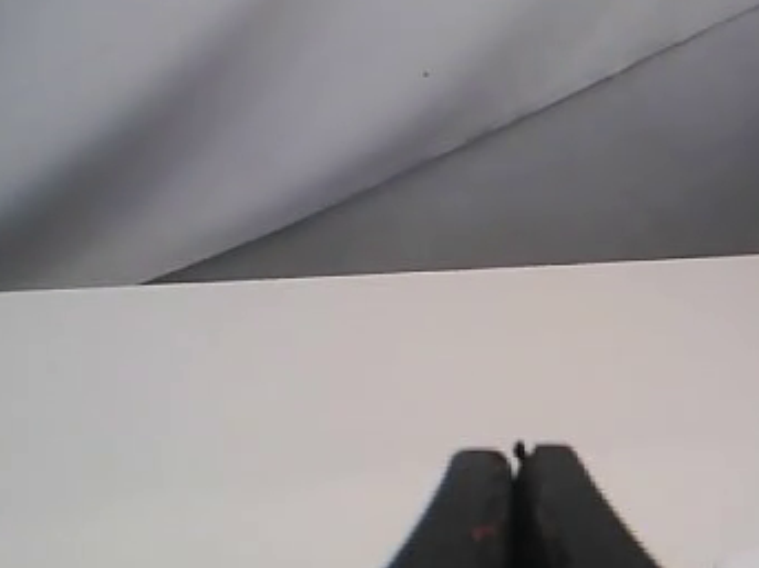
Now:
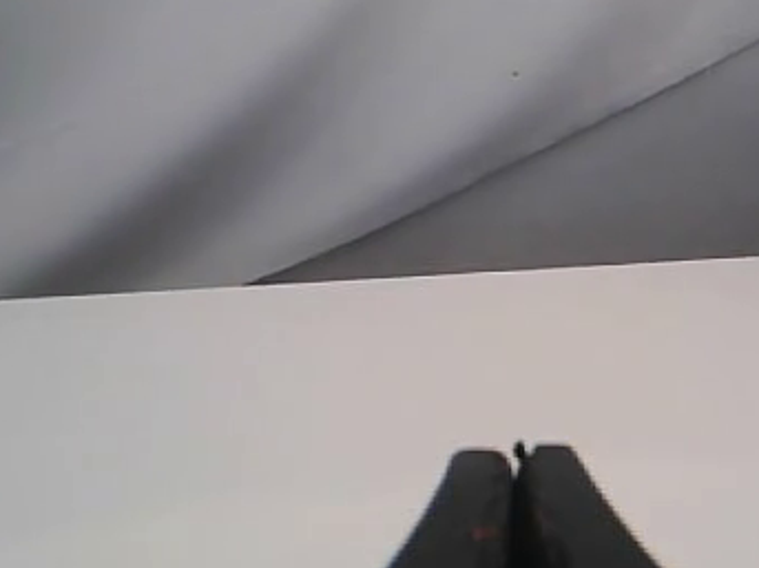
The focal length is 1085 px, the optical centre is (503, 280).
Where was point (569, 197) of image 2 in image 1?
[479, 199]
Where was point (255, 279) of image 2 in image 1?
[158, 277]
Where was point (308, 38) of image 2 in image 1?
[213, 33]
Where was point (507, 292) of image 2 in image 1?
[412, 293]
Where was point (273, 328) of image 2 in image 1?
[169, 328]
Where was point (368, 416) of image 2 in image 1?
[264, 418]
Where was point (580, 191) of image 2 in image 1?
[490, 192]
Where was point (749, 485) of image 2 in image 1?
[642, 484]
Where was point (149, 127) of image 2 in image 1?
[44, 120]
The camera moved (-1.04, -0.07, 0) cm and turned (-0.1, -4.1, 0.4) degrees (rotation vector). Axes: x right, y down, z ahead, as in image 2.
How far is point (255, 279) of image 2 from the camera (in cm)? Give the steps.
In image 1: (158, 277)
Lens distortion: small
With the camera's turn undone = (158, 277) rotated by (0.1, 4.1, -0.4) degrees = (242, 277)
Parallax in x = 242 - 255 = -13 px
Pixels from centre = 242 - 503 = -261 px
Depth = (focal length · move right - pixels from centre · move ahead) / parallax = (1085 · (-1.04) - (-261) · 0) / (-13) = (-1128.4 - 0) / (-13) = -1128.4 / (-13) = 86.8 cm
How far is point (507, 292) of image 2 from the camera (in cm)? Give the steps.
In image 1: (412, 293)
Lens distortion: small
With the camera's turn undone = (412, 293) rotated by (0.1, 4.1, -0.4) degrees = (490, 291)
Parallax in x = 490 - 507 = -17 px
Pixels from centre = 490 - 503 = -13 px
Depth = (focal length · move right - pixels from centre · move ahead) / parallax = (1085 · (-1.04) - (-13) · 0) / (-17) = (-1128.4 - 0) / (-17) = -1128.4 / (-17) = 66.4 cm
